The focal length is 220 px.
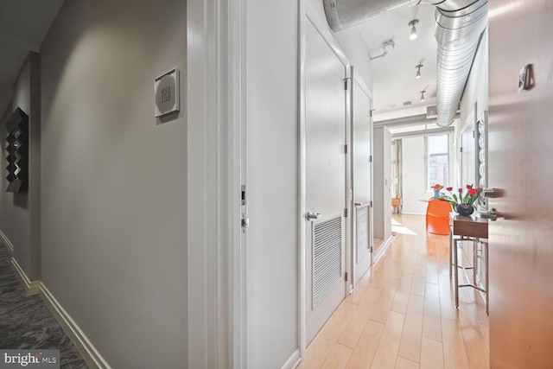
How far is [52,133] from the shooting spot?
211 cm

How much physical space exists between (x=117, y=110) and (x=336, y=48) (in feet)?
6.12

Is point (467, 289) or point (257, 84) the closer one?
point (257, 84)

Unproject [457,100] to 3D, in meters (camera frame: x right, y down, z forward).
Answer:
(3.19, -1.48, 3.82)

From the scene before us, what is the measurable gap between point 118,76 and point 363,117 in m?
2.57

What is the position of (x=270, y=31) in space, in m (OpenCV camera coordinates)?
(-0.03, -0.84, 1.19)

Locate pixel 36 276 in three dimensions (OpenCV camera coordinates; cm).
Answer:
(-272, 105, 246)

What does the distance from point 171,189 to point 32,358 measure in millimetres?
1808

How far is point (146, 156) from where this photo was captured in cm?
107

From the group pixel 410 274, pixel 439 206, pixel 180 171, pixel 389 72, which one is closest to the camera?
pixel 180 171

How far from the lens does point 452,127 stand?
5.64m

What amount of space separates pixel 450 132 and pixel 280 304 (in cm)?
695

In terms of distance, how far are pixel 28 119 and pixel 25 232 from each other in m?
1.34

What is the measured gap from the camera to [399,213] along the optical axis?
8.01m

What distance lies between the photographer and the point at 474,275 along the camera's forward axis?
8.13ft

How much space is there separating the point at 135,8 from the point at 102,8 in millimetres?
522

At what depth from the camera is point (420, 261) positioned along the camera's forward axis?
3238mm

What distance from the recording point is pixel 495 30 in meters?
1.16

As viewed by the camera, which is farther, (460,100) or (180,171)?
(460,100)

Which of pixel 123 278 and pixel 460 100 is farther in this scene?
pixel 460 100

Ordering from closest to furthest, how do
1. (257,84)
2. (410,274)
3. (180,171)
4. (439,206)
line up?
(180,171)
(257,84)
(410,274)
(439,206)

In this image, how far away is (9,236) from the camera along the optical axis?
362cm

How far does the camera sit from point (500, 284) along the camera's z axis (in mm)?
1109
